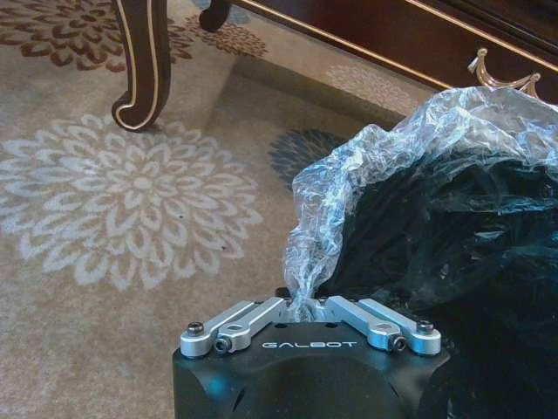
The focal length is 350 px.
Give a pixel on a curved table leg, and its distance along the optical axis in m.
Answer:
(143, 62), 0.638 m

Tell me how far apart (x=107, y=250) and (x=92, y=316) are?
11.2 centimetres

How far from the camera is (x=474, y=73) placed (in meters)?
0.60

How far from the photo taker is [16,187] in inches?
21.77

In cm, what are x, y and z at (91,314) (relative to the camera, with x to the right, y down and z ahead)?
(-25.6, 13.4, 46.4)

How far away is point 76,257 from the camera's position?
510 mm

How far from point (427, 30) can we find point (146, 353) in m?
0.64

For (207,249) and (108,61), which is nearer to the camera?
(207,249)

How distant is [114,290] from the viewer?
0.50m

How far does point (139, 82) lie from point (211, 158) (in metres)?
0.21

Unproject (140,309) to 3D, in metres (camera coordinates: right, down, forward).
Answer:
(-0.200, 0.135, 0.492)

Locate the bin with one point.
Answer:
(436,236)

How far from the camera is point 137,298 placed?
502 mm

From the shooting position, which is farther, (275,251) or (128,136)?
(128,136)

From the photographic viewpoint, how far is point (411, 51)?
22.87 inches

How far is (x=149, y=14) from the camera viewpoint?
22.73 inches

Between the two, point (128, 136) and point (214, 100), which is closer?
point (128, 136)

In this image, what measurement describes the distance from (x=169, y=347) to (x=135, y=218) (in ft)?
0.78

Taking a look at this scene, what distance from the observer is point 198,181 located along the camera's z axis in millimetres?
708
